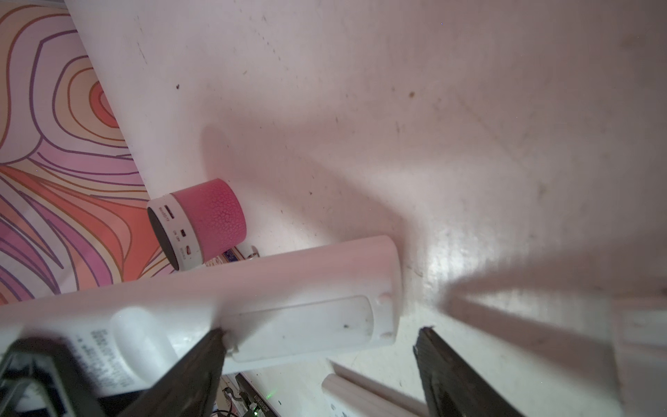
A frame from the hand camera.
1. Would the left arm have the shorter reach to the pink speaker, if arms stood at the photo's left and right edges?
yes
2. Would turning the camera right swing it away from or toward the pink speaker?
away from
